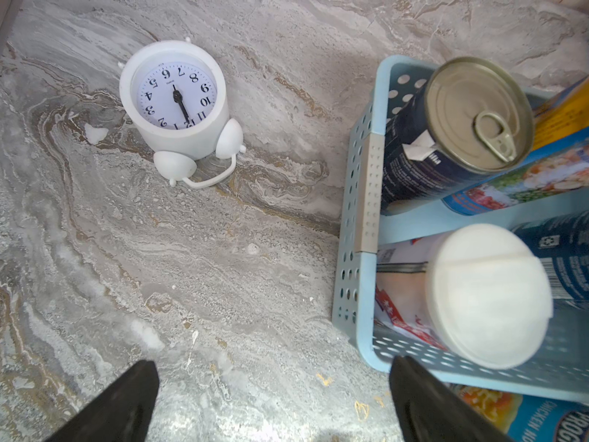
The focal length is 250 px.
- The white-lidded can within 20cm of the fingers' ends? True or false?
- true
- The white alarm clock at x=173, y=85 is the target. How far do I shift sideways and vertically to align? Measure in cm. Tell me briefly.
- Shift it 8.6cm left and 9.3cm up.
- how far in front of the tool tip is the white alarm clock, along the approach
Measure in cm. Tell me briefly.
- Something like 17.8cm.
